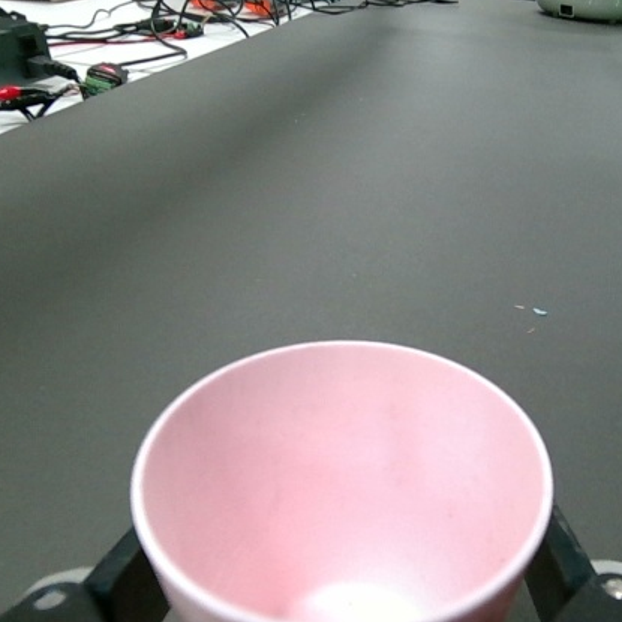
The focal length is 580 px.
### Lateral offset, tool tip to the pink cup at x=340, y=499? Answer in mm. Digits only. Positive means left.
4

